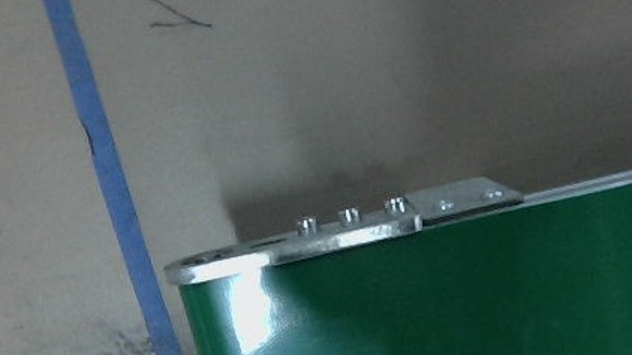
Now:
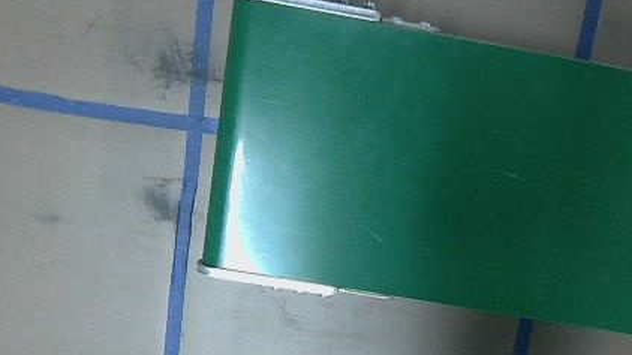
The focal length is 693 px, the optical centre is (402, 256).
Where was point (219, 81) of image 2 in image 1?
out of view
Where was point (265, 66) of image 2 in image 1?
out of view
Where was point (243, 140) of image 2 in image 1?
out of view
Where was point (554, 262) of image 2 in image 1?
out of view
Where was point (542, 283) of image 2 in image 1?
out of view
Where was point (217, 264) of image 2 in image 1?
out of view
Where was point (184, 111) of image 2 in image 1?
out of view
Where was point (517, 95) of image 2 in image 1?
out of view
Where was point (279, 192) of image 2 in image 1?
out of view
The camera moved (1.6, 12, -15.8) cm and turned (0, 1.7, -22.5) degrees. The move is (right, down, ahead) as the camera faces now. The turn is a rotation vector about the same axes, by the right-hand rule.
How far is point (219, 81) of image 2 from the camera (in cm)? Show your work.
In image 1: out of view, so can't triangulate
Depth by eye ≈ 44.6 cm
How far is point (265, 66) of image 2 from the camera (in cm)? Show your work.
In image 1: out of view, so can't triangulate
Depth by eye ≈ 38.2 cm
